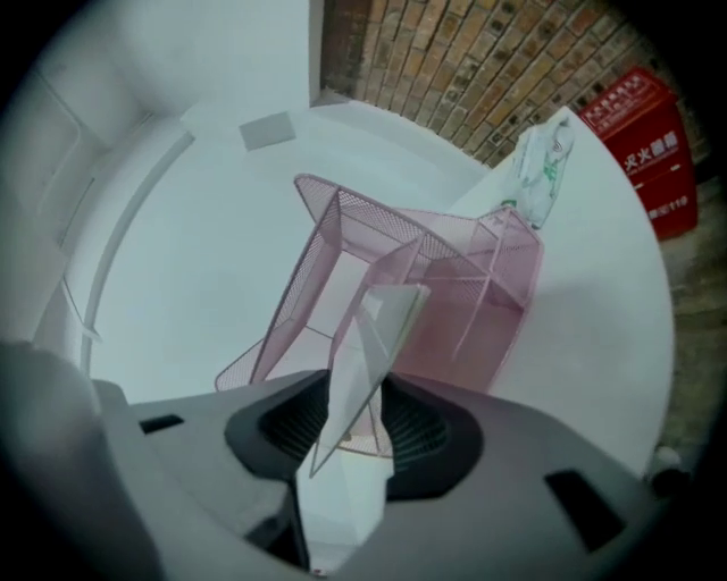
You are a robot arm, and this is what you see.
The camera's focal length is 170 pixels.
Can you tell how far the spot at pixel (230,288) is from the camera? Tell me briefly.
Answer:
0.497 m.
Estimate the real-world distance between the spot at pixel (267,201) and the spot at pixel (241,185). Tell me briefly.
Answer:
About 0.157 m apart.
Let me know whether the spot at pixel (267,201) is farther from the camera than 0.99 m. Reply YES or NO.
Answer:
NO
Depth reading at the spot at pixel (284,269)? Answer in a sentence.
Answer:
I'd say 0.535 m.
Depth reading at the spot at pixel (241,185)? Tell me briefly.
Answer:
Around 0.544 m.
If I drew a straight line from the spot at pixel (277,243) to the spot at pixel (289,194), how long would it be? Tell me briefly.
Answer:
Around 0.203 m, point to point.
